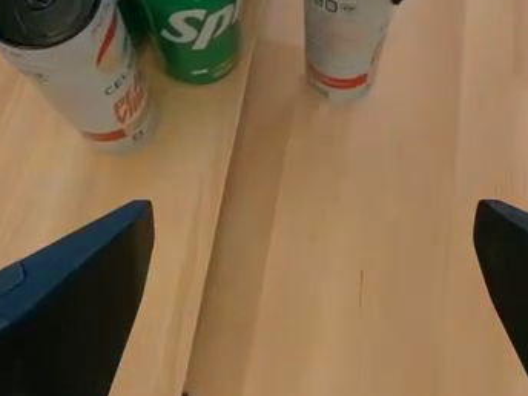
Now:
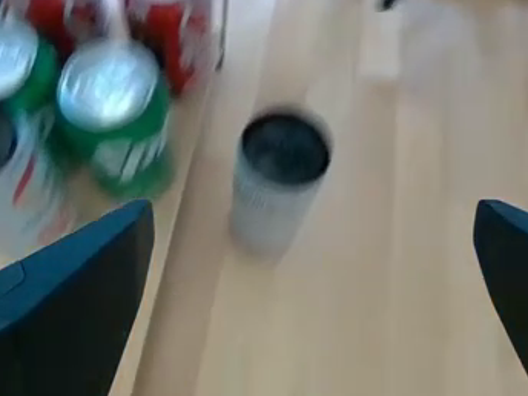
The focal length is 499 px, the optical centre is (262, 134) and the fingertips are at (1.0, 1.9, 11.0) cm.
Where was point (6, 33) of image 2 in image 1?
out of view
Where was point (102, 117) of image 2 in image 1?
out of view
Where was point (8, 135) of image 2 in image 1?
out of view
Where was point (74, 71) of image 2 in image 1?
out of view
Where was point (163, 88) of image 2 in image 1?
out of view
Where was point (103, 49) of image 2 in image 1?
out of view
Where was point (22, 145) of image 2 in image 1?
out of view
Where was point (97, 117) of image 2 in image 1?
out of view
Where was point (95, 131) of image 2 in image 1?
[167, 0]
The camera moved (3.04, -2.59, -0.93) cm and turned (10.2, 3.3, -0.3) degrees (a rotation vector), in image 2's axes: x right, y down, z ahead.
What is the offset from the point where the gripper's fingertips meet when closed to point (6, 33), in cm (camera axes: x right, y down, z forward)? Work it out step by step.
Same point in image 1: out of view, so can't triangulate
Depth ≈ 29.5 cm
Right of the camera ≈ -15.3 cm
Down from the camera ≈ -6.1 cm
Offset = (right, down, depth) - fingertips = (-15.3, -6.1, 29.5) - (1.0, 1.9, 11.0) = (-16.3, -8.0, 18.5) cm
Is that point where the fingertips would close? no
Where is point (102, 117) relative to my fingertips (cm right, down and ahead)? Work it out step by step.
Same point in image 1: out of view, so can't triangulate
Depth ≈ 27.6 cm
Right of the camera = (x - centre x) × depth / focal length = (102 - 262) × 27.6 / 499 = -8.8 cm
Down from the camera = (y - centre y) × depth / focal length = (117 - 134) × 27.6 / 499 = -0.9 cm
Offset = (right, down, depth) - fingertips = (-8.8, -0.9, 27.6) - (1.0, 1.9, 11.0) = (-9.8, -2.8, 16.6) cm
Is that point where the fingertips would close? no
